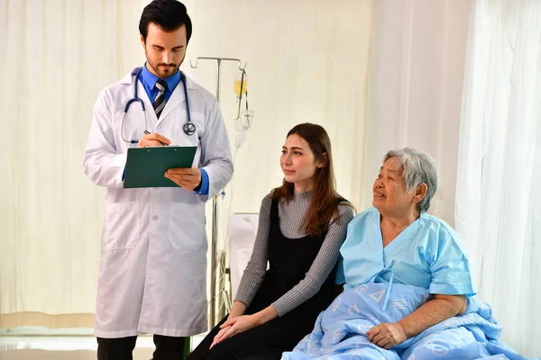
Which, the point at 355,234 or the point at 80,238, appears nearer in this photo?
the point at 355,234

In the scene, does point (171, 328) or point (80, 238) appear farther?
point (80, 238)

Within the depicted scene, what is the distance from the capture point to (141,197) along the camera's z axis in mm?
2223

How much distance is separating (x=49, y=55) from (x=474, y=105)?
239 cm

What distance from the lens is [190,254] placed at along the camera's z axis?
2.26m

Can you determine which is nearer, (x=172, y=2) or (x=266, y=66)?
(x=172, y=2)

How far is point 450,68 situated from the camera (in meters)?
3.00

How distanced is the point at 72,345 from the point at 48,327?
0.85ft

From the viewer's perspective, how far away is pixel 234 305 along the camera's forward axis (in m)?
2.23

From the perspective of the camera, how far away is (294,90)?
389cm

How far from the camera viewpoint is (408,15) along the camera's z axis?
323cm

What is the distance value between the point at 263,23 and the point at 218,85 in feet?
3.09

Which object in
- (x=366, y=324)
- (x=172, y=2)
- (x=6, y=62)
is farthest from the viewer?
(x=6, y=62)

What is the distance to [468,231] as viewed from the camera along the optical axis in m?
2.80

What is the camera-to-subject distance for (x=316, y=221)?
2.19 meters

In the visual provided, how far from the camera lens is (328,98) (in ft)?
12.9

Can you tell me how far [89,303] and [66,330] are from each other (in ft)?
0.73

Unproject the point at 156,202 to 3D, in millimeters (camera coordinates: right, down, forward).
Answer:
(-406, 82, 2217)

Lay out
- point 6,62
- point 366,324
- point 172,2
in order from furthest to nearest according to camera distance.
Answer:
1. point 6,62
2. point 172,2
3. point 366,324

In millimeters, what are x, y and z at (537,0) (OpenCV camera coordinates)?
(1037, -698, 2416)

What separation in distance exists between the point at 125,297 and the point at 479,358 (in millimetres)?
1198

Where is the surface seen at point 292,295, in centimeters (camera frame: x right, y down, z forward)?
(8, 40, 212)

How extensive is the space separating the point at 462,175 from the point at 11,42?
260 centimetres
